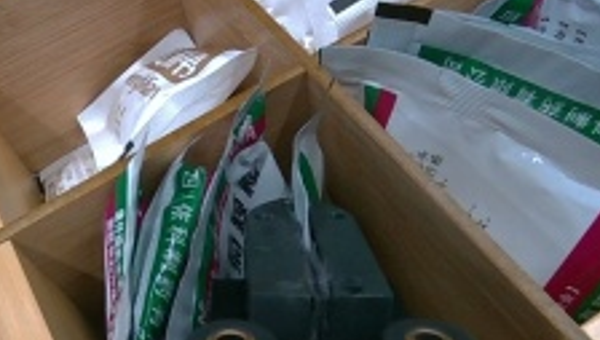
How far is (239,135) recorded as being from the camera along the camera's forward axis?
114mm

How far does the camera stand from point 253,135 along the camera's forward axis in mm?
118

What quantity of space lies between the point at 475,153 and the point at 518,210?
0.014 m

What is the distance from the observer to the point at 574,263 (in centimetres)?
11.2

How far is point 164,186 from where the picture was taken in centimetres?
11.0

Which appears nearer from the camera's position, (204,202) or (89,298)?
(204,202)

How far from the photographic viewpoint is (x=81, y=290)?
12.4 centimetres

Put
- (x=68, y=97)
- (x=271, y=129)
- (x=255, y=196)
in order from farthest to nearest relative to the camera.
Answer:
(x=68, y=97)
(x=271, y=129)
(x=255, y=196)

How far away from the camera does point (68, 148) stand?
0.189 metres

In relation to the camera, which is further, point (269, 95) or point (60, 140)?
point (60, 140)

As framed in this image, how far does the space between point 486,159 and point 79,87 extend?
0.121 metres

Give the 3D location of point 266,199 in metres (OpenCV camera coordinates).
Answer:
(-0.006, 0.005, 0.102)

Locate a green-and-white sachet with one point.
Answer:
(306, 175)

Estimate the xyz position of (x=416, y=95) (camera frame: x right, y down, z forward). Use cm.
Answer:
(2.3, -1.5, 12.2)

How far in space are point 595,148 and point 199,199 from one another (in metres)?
0.070

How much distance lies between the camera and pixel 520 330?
3.77 inches

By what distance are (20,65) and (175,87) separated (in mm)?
53

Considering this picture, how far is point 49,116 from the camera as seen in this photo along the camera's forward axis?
0.578 ft
